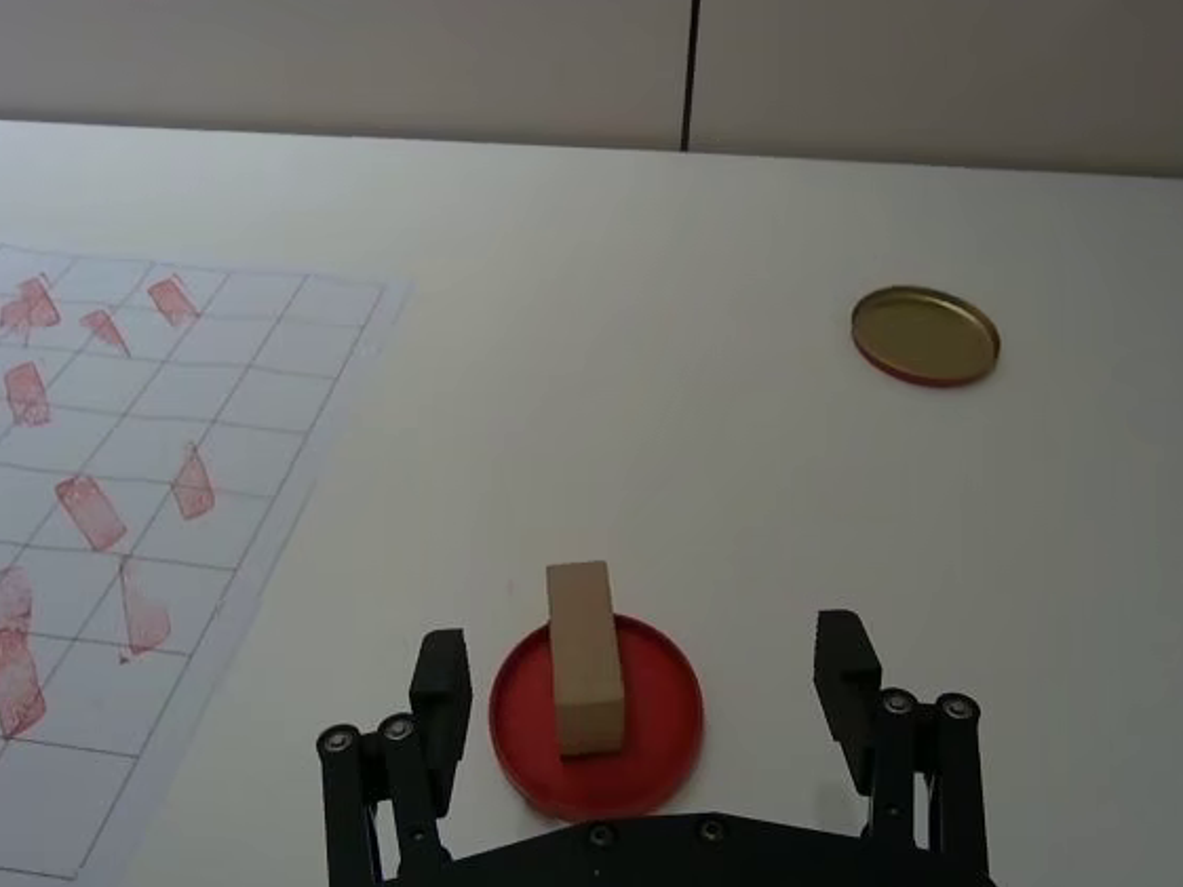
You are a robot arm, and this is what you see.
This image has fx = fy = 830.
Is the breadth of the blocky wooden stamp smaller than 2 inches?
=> Yes.
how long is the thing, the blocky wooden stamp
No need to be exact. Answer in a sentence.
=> Physically, the blocky wooden stamp is about 2 inches in length.
